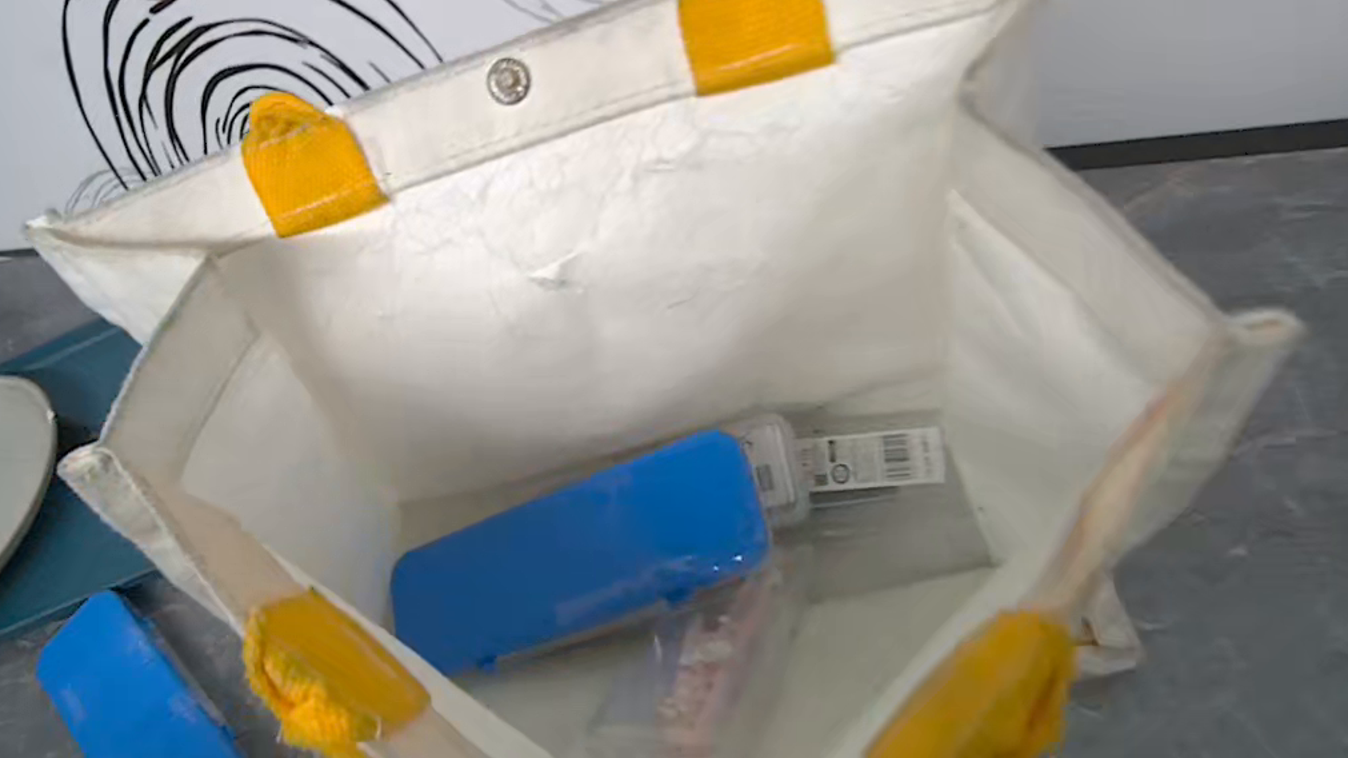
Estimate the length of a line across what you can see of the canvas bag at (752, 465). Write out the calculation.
Actual size ~ 19.6 cm
Opposite edges: (244, 638), (1217, 308)
Size in pixels = sqrt((1217 - 244)**2 + (638 - 308)**2) = 1027 px
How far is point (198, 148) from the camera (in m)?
0.662
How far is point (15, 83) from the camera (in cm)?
66.3
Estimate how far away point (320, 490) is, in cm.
30.5
